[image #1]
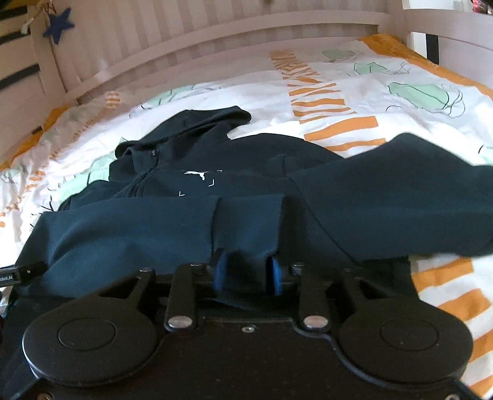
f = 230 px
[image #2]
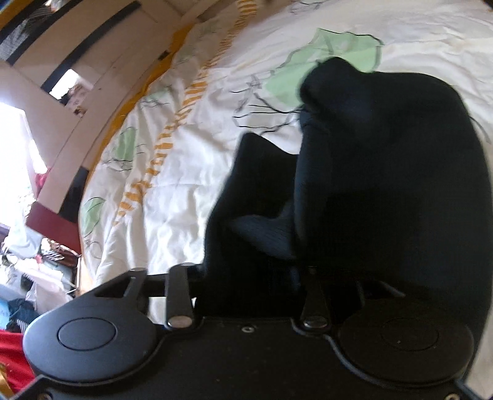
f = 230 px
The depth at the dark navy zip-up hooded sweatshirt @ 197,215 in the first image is 155 millimeters.
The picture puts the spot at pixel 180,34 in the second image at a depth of 961 millimeters.
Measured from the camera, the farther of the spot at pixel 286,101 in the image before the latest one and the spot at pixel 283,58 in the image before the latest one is the spot at pixel 283,58 in the image before the latest one.
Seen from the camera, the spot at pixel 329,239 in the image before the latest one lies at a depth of 128 millimeters.
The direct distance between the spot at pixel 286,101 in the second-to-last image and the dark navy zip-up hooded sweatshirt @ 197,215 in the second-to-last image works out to 320 millimeters.
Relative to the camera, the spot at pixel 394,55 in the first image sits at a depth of 566 millimeters.
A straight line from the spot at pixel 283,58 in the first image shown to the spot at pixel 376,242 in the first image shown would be 831 millimeters long.
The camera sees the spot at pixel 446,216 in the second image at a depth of 101 millimeters.
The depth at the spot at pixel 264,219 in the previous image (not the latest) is 142 millimeters.
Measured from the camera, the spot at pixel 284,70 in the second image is 363 millimeters away.
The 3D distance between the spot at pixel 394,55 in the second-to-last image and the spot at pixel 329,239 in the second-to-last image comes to 838 millimeters.
